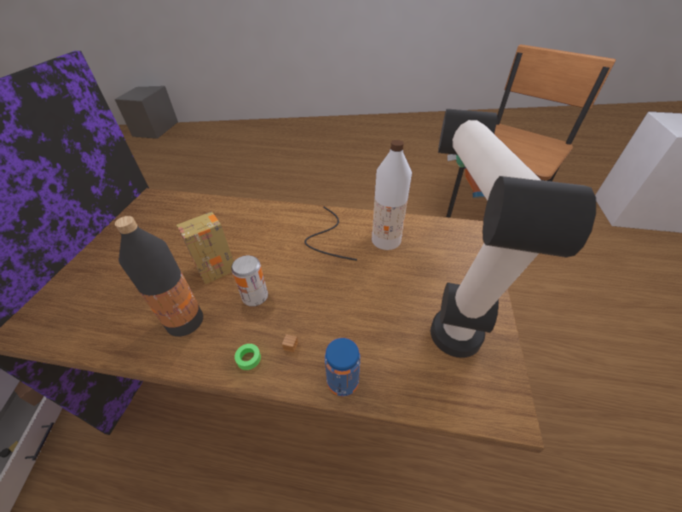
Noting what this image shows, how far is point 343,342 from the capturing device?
62.3 cm

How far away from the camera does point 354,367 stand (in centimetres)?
60.6

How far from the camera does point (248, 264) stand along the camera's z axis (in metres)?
0.769

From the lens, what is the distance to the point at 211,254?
0.844 metres

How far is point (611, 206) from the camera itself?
197.6cm

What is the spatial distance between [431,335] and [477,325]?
0.422 ft

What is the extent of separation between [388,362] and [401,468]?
613mm

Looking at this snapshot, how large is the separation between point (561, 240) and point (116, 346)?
887mm

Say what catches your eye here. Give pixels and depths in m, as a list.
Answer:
- jar (342, 366): 0.590 m
- bottle (158, 278): 0.644 m
- can (250, 280): 0.764 m
- box (207, 246): 0.821 m

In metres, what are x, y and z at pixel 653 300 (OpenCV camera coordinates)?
(1.485, 0.213, 1.572)

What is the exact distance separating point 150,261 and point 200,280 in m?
0.288

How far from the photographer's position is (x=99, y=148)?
3.308 ft

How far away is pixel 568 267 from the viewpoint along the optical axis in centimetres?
172.9

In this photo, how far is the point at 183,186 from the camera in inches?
91.10

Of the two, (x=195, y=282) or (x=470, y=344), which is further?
(x=195, y=282)

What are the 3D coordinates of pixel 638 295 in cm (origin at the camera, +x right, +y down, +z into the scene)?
(143.3, 19.1, 159.4)

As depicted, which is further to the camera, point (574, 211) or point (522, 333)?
point (522, 333)

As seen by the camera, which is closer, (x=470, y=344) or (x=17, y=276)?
(x=470, y=344)
